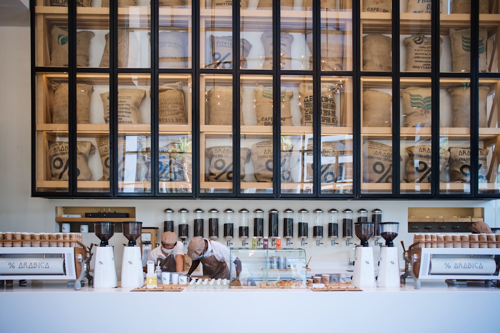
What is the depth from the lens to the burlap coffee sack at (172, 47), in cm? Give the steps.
Edge pixels: (173, 31), (173, 68)
True size across the line of sight ≈ 35.3 cm
Apparent size = 68 - 31 = 37 px
Focal length ≈ 450 px
Depth = focal length · true size / apparent size = 450 · 35.3 / 37 = 429.3 cm
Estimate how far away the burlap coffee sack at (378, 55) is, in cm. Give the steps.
Edge pixels: (377, 34), (377, 71)
True size across the line of sight ≈ 36.3 cm
Apparent size = 71 - 34 = 37 px
Depth = focal length · true size / apparent size = 450 · 36.3 / 37 = 441.5 cm
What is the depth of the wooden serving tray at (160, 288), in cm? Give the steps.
Edge pixels: (132, 288), (183, 288)
True size across the line of sight ≈ 32.8 cm
Apparent size = 183 - 132 = 51 px
Depth = focal length · true size / apparent size = 450 · 32.8 / 51 = 289.4 cm
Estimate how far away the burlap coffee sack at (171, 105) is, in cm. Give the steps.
Edge pixels: (177, 81), (176, 124)
True size across the line of sight ≈ 40.4 cm
Apparent size = √((177 - 176)² + (124 - 81)²) = 43 px
Depth = focal length · true size / apparent size = 450 · 40.4 / 43 = 422.8 cm
